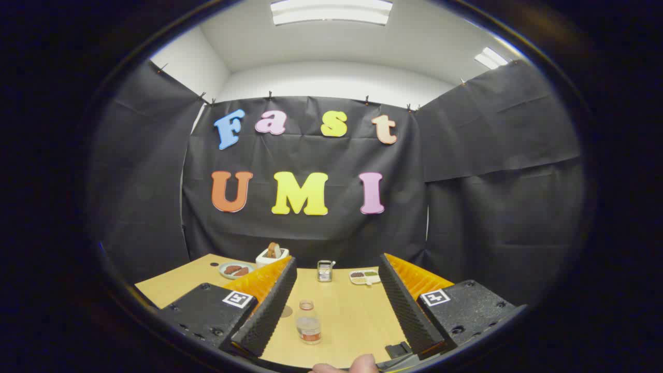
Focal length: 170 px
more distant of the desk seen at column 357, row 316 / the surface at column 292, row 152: the surface at column 292, row 152
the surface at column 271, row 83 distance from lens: 129.4 cm
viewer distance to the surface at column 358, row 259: 101.5 cm
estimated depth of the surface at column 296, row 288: 65.2 cm
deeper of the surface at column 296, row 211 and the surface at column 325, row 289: the surface at column 296, row 211
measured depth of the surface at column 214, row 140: 108.1 cm
